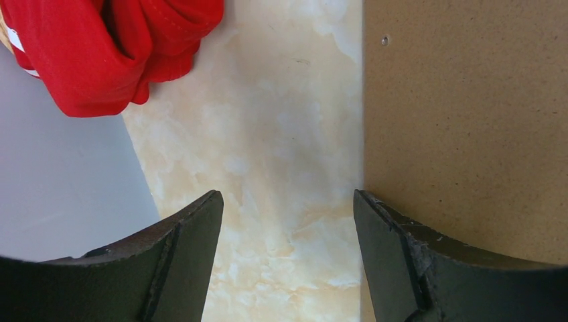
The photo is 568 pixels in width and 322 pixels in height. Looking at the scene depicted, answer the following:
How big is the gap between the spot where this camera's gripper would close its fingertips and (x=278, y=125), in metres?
0.04

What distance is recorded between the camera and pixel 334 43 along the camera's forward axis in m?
0.14

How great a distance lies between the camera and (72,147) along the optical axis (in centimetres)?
22.5

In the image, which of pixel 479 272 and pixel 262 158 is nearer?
pixel 479 272

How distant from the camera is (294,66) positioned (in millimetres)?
148

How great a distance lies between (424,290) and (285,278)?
124 millimetres

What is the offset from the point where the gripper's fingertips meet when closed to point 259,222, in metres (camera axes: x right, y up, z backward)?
(-0.018, -0.019, -0.033)

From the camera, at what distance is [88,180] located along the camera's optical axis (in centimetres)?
22.7

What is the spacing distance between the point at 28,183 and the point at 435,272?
260 millimetres

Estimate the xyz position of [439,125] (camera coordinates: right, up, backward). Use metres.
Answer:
(0.066, 0.016, -0.126)

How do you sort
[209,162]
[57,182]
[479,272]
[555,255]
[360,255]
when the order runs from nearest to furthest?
[479,272]
[555,255]
[360,255]
[209,162]
[57,182]

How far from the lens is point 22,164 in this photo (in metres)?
0.20

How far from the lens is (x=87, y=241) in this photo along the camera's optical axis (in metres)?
0.22

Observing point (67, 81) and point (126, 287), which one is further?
point (67, 81)

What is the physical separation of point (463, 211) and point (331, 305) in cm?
9.5

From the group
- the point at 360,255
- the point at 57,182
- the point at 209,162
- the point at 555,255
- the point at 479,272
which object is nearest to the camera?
the point at 479,272

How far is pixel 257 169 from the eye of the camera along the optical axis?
17.3 cm

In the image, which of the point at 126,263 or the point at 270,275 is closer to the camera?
the point at 126,263

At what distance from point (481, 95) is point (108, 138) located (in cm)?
25.1

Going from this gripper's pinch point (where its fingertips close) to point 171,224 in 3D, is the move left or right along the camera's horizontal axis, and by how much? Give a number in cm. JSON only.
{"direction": "left", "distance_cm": 4.0}

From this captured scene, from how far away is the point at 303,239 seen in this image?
0.561 feet

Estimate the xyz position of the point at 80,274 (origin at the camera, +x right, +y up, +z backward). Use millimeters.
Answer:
(-36, -19, -49)

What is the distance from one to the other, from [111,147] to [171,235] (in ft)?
0.59

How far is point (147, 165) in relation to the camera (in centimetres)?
21.7

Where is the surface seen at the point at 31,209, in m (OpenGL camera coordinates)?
(-0.182, -0.034, -0.202)

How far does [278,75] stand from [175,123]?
0.277 feet

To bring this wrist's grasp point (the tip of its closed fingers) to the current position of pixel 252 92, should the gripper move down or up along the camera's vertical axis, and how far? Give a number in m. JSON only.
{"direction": "up", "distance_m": 0.058}
